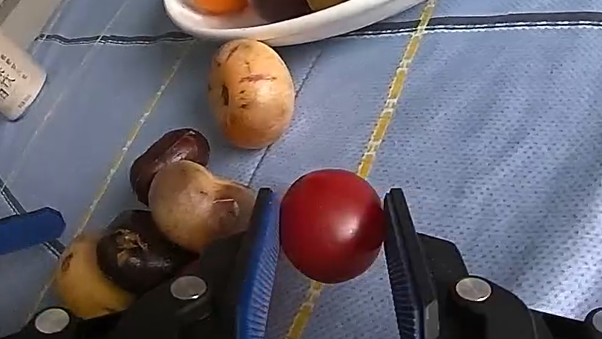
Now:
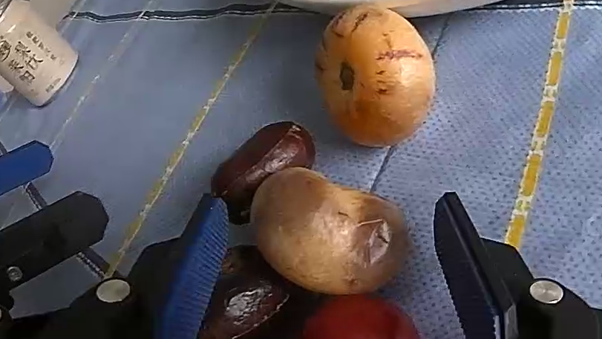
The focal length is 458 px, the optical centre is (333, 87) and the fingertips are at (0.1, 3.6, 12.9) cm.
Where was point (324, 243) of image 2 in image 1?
[189, 212]
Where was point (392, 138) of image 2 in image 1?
[261, 142]
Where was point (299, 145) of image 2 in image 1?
[192, 145]
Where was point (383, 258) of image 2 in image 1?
[232, 227]
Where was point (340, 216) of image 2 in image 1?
[201, 194]
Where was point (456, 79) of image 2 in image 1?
[320, 95]
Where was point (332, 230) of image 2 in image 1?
[195, 203]
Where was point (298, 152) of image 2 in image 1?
[191, 150]
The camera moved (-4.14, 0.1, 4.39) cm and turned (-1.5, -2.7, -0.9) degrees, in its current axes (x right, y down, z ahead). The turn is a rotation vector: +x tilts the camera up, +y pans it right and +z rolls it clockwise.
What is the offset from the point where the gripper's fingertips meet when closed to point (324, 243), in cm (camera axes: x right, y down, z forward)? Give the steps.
In image 1: (189, 212)
Lens distortion: too large to triangulate
Depth ≈ 11.1 cm
Right of the camera = (x − centre x) × depth ÷ focal length = (324 − 333) × 11.1 ÷ 458 = -0.2 cm
Down from the camera = (y − centre y) × depth ÷ focal length = (243 − 87) × 11.1 ÷ 458 = 3.8 cm
From the fingertips = (right, down, depth) − fingertips = (-0.2, 3.8, 11.1) − (0.1, 3.6, 12.9) = (-0.3, 0.2, -1.8) cm
Between the fingers? yes
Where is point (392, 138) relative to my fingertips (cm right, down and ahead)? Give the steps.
In image 1: (261, 142)
Lens distortion: small
Corrected for the turn = (261, 142) rotated by (1.5, 2.7, 0.9) degrees = (282, 129)
Shift in x = 282 − 392 = -110 px
Pixels from centre = 282 − 333 = -51 px
Depth = (focal length × move right − pixels from centre × move ahead) ÷ shift = (458 × (-4.14) − (-51) × 4.39) ÷ (-110) = (-1896.12 − (-223.89)) ÷ (-110) = -1672.23 ÷ (-110) = 15.2 cm
Right of the camera = (x − centre x) × depth ÷ focal length = (392 − 333) × 15.2 ÷ 458 = 2.0 cm
Down from the camera = (y − centre y) × depth ÷ focal length = (138 − 87) × 15.2 ÷ 458 = 1.7 cm
From the fingertips = (right, down, depth) − fingertips = (2.0, 1.7, 15.2) − (0.1, 3.6, 12.9) = (1.9, -1.9, 2.3) cm
Between the fingers? no
